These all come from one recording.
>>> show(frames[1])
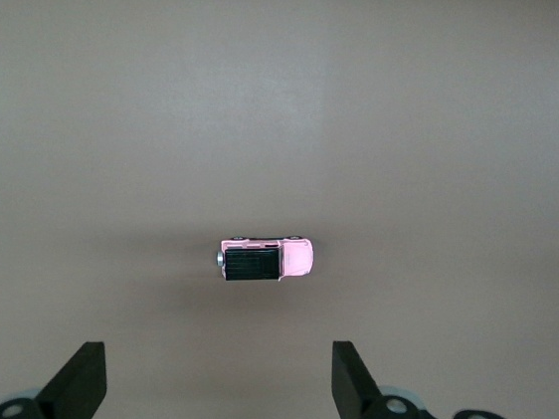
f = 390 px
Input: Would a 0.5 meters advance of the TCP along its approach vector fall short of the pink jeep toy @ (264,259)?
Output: No
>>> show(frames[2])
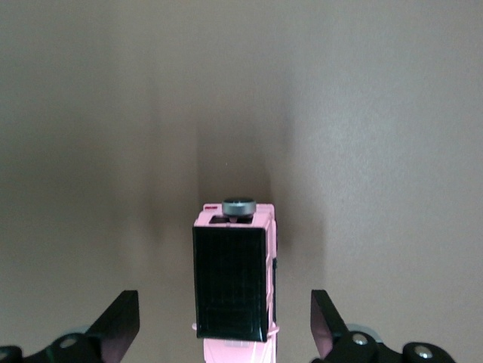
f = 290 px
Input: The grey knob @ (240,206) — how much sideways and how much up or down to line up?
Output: Right 0.01 meters / up 0.05 meters
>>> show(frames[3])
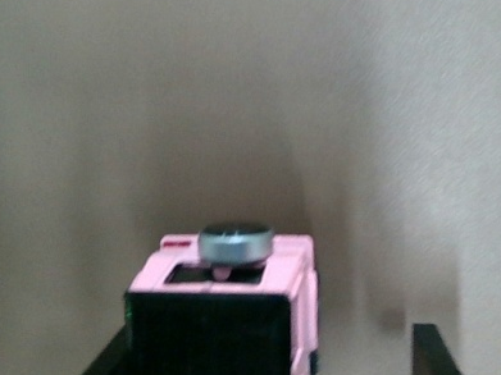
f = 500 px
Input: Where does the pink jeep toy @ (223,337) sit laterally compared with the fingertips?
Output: Left 0.01 meters
